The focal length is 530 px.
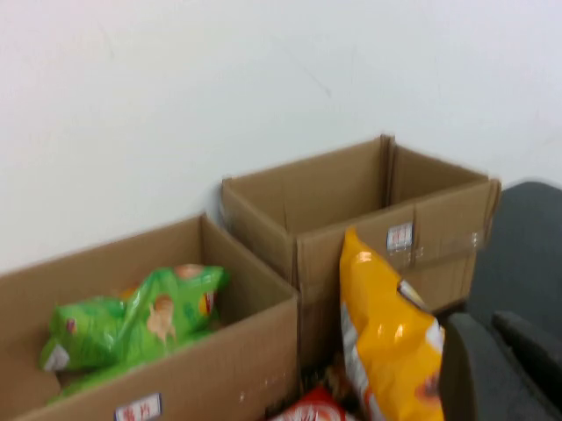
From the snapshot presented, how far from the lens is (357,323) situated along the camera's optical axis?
1.658ft

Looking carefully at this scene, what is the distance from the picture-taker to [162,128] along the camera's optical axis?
59.8cm

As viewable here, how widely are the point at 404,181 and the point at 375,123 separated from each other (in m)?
0.097

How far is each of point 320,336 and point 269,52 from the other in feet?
1.117

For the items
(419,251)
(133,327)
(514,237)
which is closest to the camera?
(133,327)

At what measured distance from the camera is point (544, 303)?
71.4 centimetres

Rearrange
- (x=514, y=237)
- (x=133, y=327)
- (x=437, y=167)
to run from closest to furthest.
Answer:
(x=133, y=327)
(x=437, y=167)
(x=514, y=237)

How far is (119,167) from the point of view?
1.930ft

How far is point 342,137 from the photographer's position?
0.757 meters

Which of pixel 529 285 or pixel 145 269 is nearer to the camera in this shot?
pixel 145 269

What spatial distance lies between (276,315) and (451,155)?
22.40 inches

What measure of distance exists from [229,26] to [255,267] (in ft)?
0.899

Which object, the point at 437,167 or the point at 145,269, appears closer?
the point at 145,269

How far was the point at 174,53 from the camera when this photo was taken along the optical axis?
57.5 cm

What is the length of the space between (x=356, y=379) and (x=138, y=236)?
28.6cm

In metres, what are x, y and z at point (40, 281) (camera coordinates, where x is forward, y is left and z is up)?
(0.553, 0.245, -0.066)

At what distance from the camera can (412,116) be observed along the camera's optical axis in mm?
822

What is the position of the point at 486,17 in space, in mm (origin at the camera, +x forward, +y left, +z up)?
(832, -325, 312)

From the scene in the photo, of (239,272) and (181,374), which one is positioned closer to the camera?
(181,374)

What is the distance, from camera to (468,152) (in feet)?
3.081

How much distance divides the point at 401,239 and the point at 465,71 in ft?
1.331

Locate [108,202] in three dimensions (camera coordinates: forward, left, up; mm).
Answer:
(596, 190, 18)

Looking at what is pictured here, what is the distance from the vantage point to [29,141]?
20.68 inches
